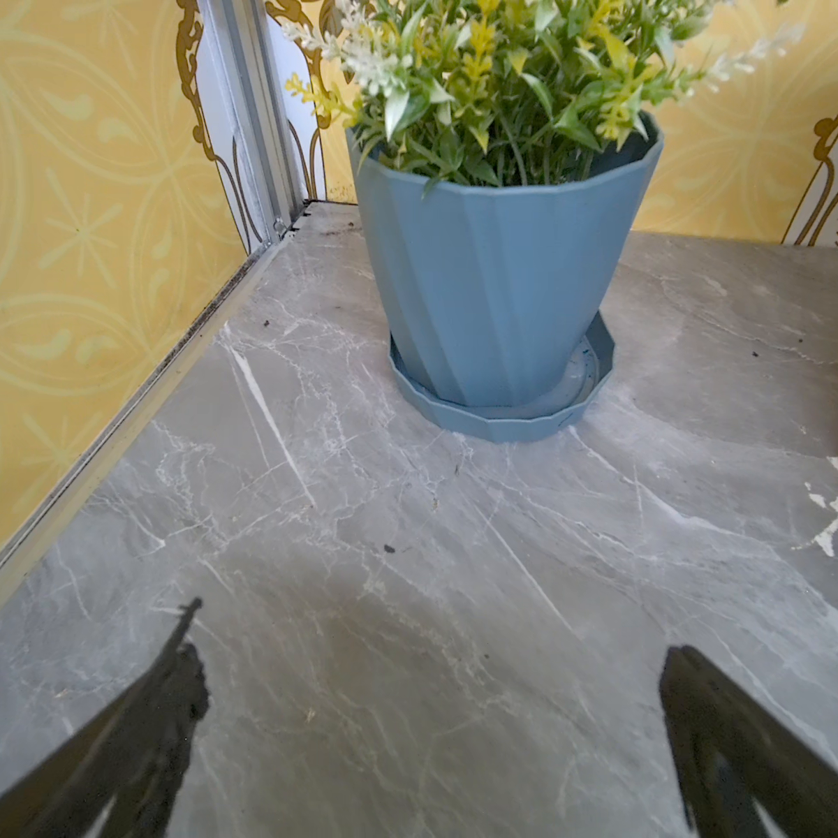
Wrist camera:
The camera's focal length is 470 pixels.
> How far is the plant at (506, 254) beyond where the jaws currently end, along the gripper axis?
118 millimeters
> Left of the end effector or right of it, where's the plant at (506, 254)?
right
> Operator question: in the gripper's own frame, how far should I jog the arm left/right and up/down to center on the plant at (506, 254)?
right 30 millimeters; up 57 millimeters
